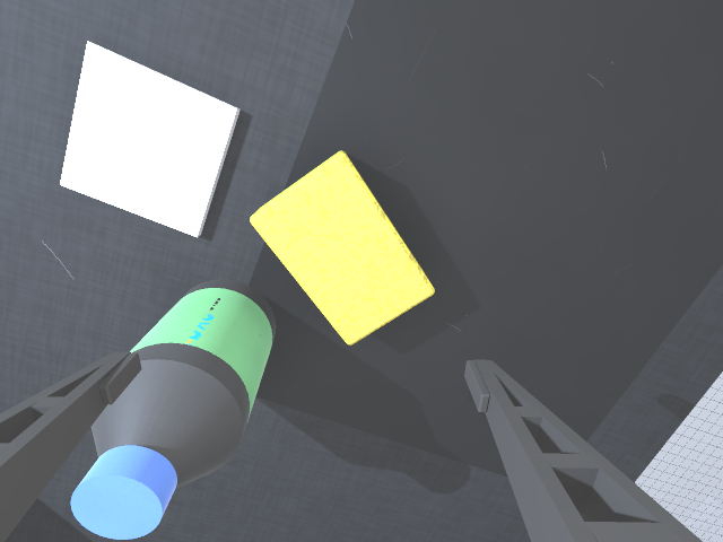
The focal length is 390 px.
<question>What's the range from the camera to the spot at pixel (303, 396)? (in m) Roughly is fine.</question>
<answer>0.28 m</answer>
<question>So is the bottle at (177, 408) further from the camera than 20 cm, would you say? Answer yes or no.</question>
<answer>No</answer>
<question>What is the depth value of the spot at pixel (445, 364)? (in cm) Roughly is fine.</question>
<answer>28 cm</answer>
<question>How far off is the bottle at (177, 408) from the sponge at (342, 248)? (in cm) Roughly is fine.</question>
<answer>11 cm</answer>
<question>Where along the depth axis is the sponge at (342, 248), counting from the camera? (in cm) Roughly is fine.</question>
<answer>21 cm</answer>
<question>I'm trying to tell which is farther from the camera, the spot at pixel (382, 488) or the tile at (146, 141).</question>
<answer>The spot at pixel (382, 488)</answer>
